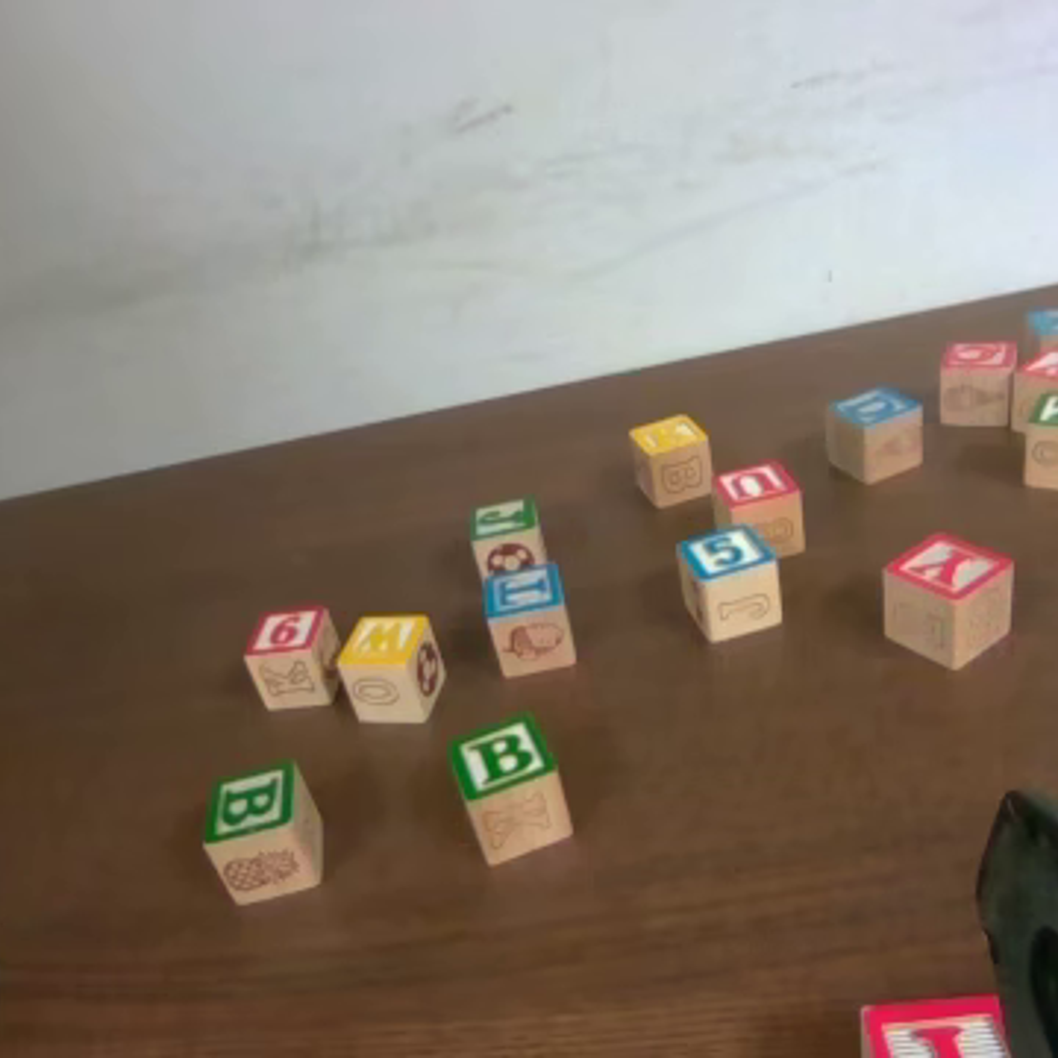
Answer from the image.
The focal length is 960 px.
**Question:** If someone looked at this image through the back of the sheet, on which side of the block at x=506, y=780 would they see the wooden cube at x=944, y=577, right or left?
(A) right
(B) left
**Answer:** B

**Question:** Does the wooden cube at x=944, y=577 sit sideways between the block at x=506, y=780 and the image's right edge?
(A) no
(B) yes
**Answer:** B

